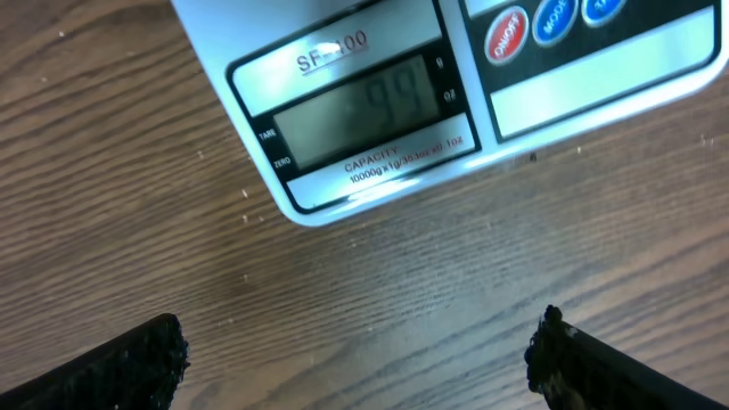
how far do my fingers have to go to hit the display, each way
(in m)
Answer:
You'd move 0.006 m right, 0.049 m up and 0.050 m forward.
